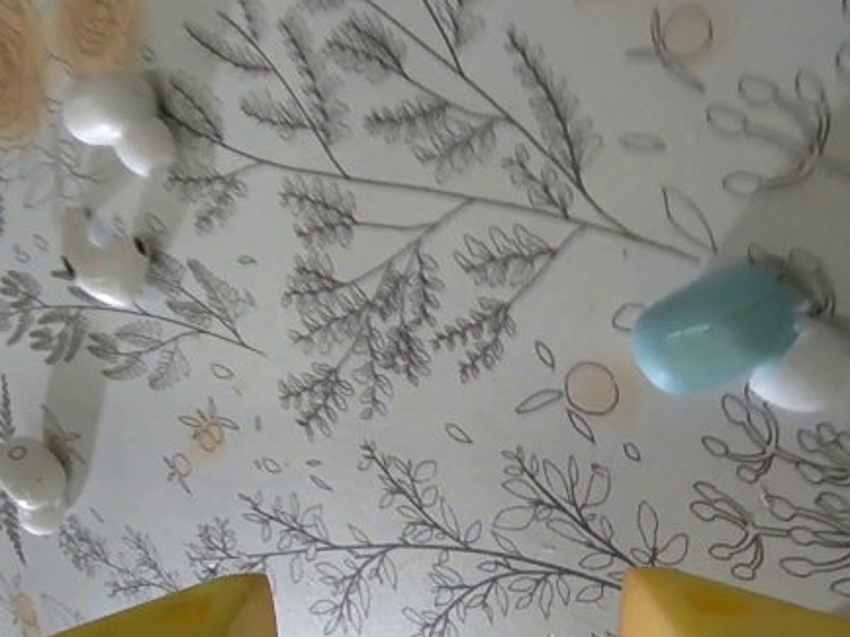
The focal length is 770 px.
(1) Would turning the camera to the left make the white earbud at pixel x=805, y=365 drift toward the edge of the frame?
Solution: Yes.
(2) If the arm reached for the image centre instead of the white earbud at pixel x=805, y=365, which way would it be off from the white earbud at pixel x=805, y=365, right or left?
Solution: Left.
